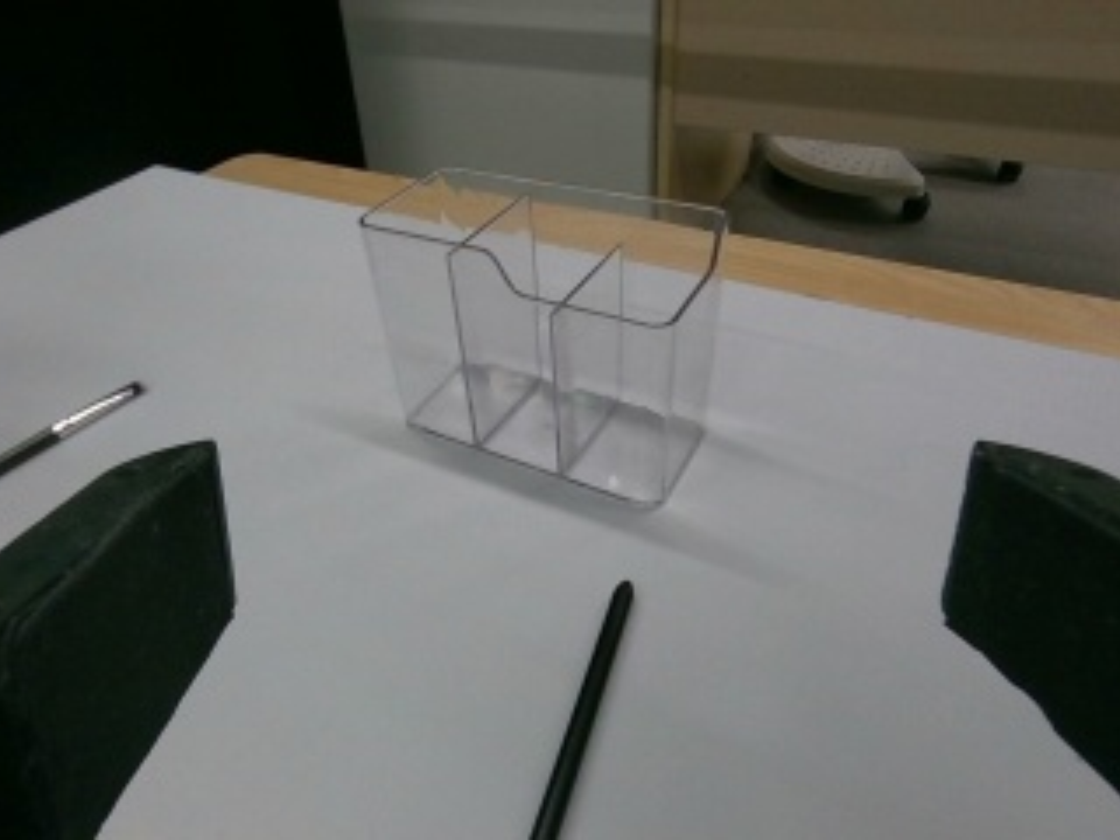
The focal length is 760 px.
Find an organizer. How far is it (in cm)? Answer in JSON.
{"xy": [488, 264], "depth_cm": 26.3}
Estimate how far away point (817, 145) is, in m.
1.810
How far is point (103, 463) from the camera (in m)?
0.348
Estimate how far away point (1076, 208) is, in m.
1.690
